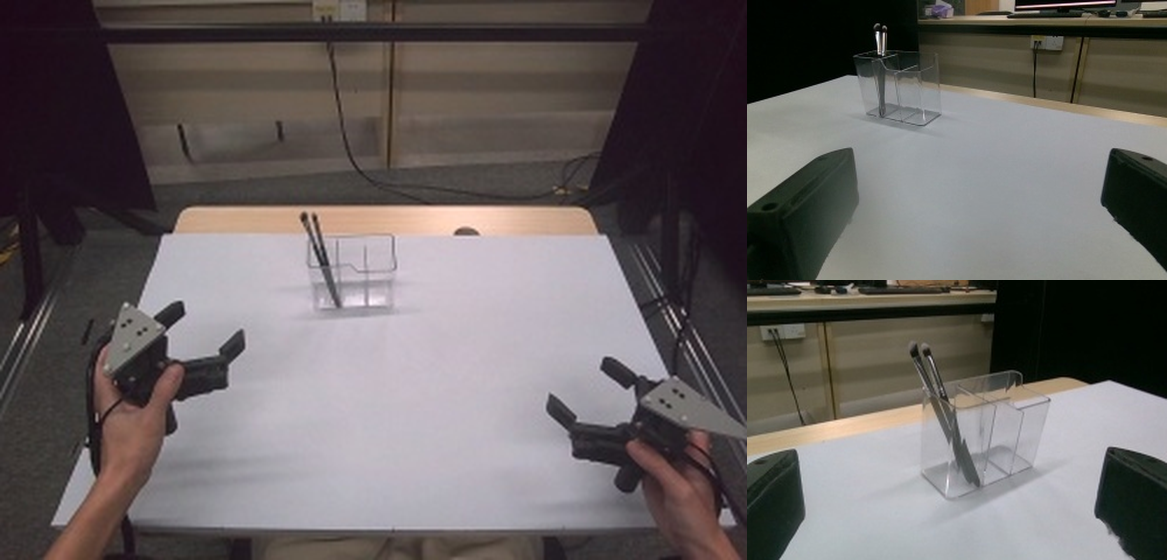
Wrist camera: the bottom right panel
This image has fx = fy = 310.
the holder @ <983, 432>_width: 0.131 m.
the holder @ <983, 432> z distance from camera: 0.286 m.
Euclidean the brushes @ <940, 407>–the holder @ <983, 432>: 0.046 m.
